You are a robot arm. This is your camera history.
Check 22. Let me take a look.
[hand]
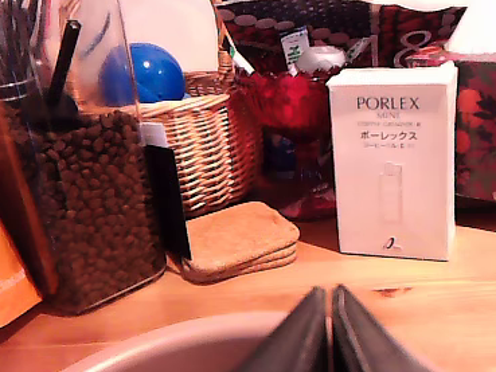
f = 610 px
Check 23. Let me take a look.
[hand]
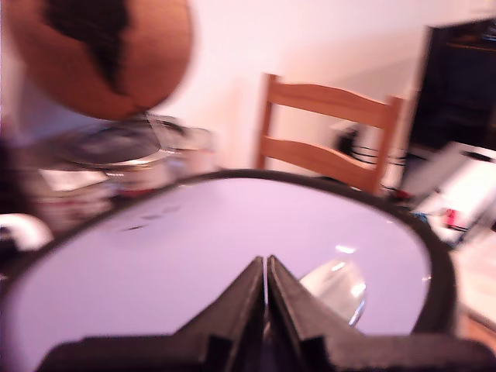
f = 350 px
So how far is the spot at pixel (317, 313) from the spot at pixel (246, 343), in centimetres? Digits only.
1.9
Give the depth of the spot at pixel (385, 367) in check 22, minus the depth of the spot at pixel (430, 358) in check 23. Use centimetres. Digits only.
4.1
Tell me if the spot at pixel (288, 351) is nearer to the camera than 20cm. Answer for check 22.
Yes.
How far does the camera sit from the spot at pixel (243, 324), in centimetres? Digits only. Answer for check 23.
8.4
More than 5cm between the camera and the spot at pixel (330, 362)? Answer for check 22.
Yes.
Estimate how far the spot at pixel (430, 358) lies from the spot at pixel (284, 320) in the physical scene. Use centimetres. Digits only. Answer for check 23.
4.2
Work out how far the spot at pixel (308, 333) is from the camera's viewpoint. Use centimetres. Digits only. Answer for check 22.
10.7
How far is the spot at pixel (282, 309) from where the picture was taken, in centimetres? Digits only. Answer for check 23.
9.4
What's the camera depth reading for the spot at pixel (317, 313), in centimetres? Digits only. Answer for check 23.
8.7
